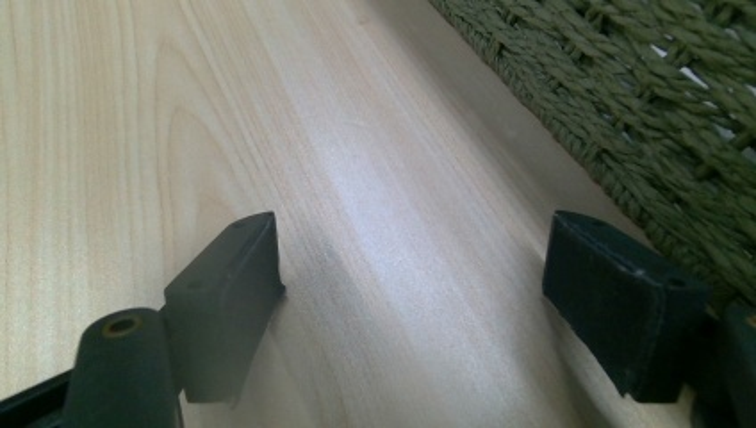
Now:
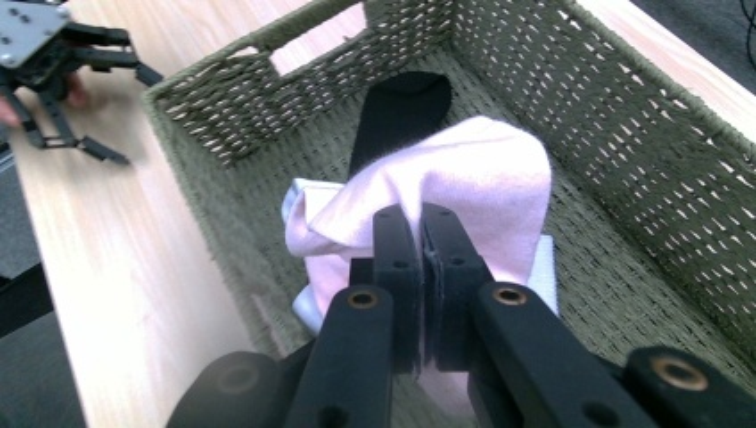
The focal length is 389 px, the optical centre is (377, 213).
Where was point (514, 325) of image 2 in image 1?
on the gripper
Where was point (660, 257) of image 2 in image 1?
out of view
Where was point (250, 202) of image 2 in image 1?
out of view
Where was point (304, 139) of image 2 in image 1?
out of view
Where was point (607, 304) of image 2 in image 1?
out of view
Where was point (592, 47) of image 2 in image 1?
out of view
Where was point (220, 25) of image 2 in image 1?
out of view
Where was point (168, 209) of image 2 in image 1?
out of view
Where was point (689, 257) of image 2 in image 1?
out of view
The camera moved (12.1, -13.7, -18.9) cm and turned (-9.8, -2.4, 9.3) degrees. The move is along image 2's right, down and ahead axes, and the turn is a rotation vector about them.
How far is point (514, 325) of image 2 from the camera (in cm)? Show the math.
In image 1: it moves with the camera, so can't triangulate
Estimated depth ≈ 6.3 cm
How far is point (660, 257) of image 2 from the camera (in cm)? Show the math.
In image 1: out of view, so can't triangulate
Estimated depth ≈ 27.9 cm
